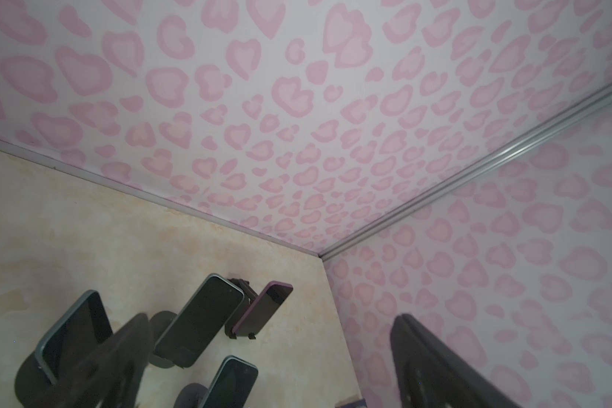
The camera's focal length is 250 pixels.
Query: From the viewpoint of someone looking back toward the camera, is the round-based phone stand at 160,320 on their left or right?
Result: Right.
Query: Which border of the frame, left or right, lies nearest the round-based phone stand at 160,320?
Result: Left.
